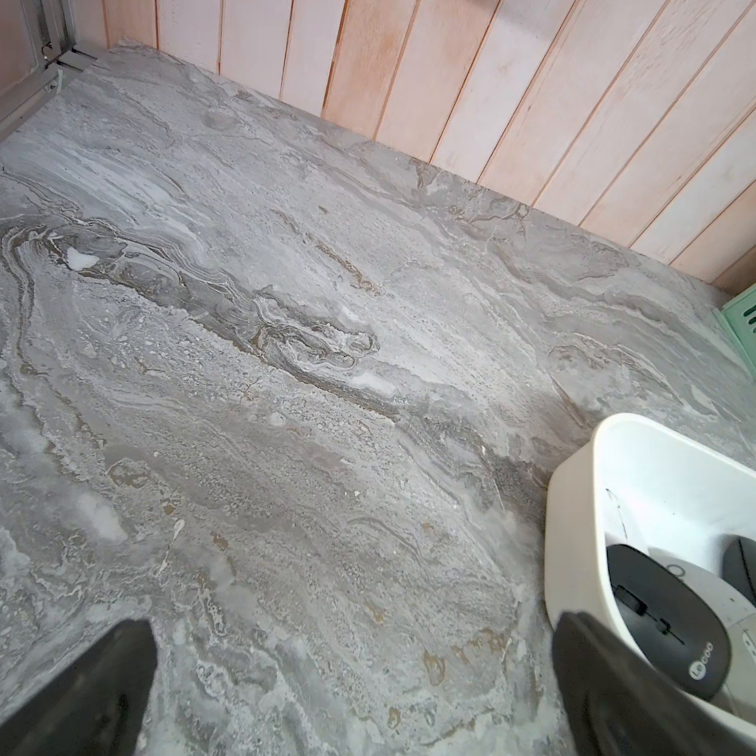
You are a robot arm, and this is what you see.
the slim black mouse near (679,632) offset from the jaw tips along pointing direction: 8.5 centimeters
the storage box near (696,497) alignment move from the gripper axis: 25.4 centimeters right, then 12.2 centimeters down
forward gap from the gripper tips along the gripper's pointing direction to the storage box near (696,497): 18.5 centimeters
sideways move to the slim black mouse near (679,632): 17.3 centimeters right
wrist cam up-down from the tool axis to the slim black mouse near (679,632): 12.2 centimeters down
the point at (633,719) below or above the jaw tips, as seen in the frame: below
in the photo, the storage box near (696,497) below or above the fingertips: above
